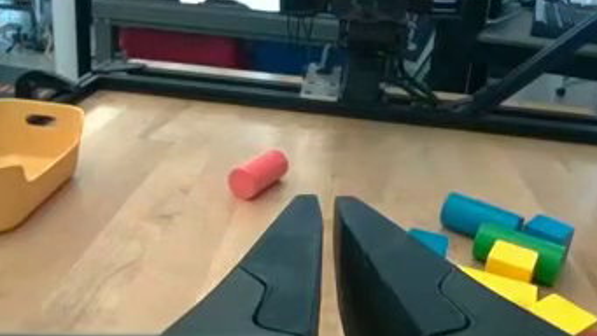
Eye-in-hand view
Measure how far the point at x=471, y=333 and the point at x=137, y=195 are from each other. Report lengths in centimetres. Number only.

46.6

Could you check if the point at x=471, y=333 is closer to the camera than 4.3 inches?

Yes

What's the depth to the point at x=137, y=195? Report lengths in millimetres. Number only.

498

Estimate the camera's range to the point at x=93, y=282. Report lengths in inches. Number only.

14.9

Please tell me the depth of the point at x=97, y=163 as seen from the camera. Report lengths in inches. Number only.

21.7

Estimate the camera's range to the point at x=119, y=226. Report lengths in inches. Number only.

17.7

